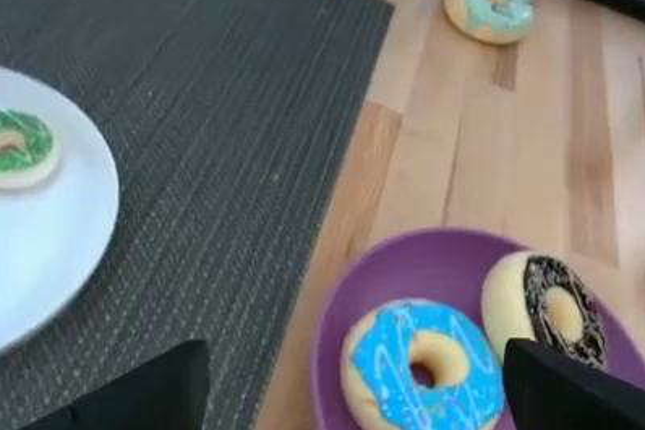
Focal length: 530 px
Which lateral side of the fingertips, as seen in the photo, is the small blue-iced donut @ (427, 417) on? Return JSON.
Answer: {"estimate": "right"}
Would a 8 cm advance of the gripper leave its fingertips short of the spot where they're even with the small blue-iced donut? Return JSON.
Answer: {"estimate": true}
